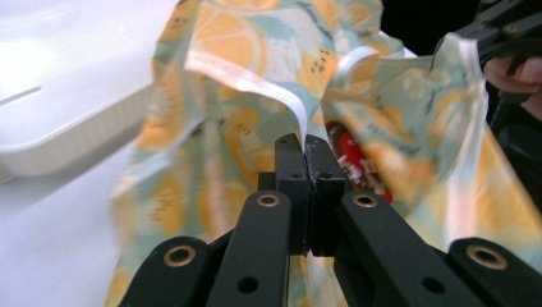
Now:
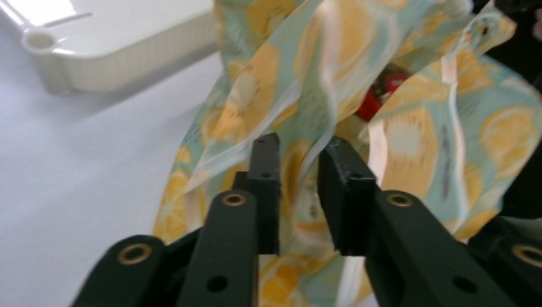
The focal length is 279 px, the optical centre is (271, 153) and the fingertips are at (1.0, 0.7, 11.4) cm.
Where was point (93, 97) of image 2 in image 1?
[38, 181]
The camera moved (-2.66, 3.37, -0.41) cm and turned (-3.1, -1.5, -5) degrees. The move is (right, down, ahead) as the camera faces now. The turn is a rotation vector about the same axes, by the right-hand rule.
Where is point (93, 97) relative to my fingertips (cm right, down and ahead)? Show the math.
In image 1: (38, 181)
Lens distortion: small
Without the rotation = (38, 181) rotated by (3.1, 1.5, 5) degrees = (50, 146)
Disparity in y = 146 - 97 = 49 px
Pixels from centre = 146 - 153 = -7 px
Depth = (focal length * move down - pixels from centre * move ahead) / disparity = (279 * 3.37 - (-7) * (-0.41)) / 49 = (940.23 - 2.87) / 49 = 937.36 / 49 = 19.1 cm
Right of the camera = (x - centre x) * depth / focal length = (93 - 271) * 19.1 / 279 = -12.2 cm
Down from the camera = (y - centre y) * depth / focal length = (97 - 153) * 19.1 / 279 = -3.8 cm
From the fingertips = (right, down, depth) - fingertips = (-12.2, -3.8, 19.1) - (1.0, 0.7, 11.4) = (-13.2, -4.5, 7.7) cm
Between the fingers? no
